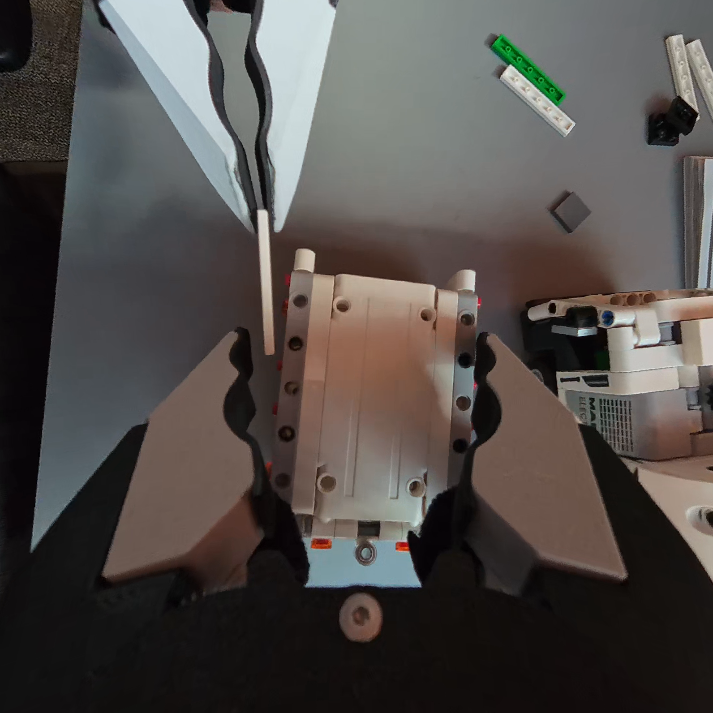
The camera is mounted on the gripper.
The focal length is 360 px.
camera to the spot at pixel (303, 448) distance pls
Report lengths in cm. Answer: 12.5 cm
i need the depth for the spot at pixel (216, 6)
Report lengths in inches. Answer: 6.1 in
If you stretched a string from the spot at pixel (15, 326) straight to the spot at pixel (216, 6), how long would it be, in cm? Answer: 19.0 cm
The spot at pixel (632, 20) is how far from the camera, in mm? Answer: 206 mm
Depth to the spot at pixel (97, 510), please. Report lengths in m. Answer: 0.068 m
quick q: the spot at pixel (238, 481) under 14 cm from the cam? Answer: yes
